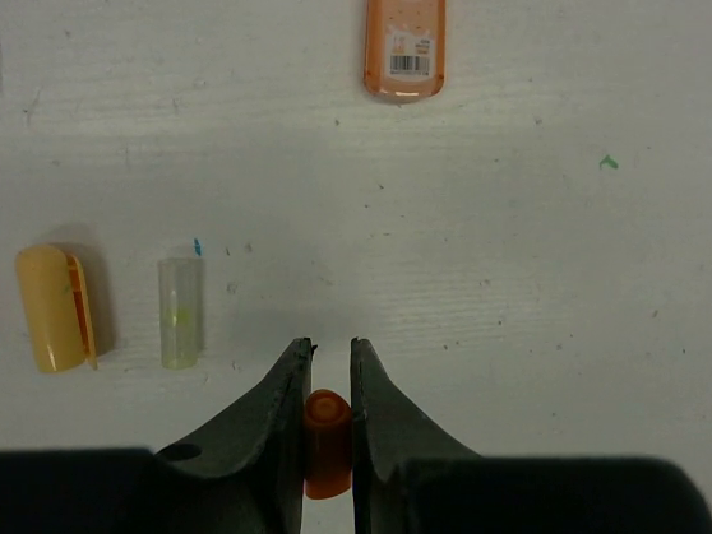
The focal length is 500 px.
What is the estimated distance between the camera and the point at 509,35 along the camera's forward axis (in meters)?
0.176

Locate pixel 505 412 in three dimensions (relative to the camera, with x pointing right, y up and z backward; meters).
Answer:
(0.063, -0.062, -0.209)

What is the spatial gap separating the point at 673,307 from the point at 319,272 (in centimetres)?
15.1

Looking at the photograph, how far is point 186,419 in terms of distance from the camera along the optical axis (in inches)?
7.61

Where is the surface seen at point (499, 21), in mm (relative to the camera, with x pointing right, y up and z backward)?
(51, 88, -175)

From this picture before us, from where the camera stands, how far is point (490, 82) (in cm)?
17.9

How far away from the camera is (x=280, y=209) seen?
180mm

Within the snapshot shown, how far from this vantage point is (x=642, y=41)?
18.2 cm

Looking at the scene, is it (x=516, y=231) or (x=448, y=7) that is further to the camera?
(x=516, y=231)

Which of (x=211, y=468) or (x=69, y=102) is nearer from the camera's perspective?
(x=211, y=468)

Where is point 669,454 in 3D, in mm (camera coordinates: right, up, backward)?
(144, -86, -224)

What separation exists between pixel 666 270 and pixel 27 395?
0.256m

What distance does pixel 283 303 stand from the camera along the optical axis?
18.8 centimetres

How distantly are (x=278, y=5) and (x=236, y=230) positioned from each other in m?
0.078

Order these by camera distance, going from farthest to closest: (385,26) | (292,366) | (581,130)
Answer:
1. (581,130)
2. (385,26)
3. (292,366)

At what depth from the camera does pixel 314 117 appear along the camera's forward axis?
175mm

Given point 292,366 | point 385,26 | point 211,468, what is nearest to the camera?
point 211,468

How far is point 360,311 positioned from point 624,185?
116 millimetres

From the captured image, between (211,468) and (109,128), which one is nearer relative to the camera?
(211,468)

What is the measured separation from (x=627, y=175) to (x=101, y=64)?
0.196m

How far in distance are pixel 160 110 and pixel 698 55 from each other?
0.659 feet

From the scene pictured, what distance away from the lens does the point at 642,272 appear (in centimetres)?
20.2

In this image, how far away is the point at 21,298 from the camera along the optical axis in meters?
0.176
